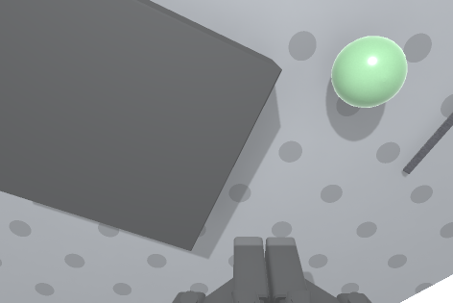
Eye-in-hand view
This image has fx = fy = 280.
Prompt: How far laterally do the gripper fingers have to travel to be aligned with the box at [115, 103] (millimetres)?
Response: Left 72 millimetres

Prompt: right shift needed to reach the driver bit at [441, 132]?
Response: Yes

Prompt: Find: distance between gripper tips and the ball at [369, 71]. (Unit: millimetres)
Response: About 109 millimetres

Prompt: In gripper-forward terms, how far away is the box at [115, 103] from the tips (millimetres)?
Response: About 67 millimetres

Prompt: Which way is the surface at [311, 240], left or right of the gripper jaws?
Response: Right

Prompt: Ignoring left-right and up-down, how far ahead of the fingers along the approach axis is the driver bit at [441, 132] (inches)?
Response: About 4.3 inches

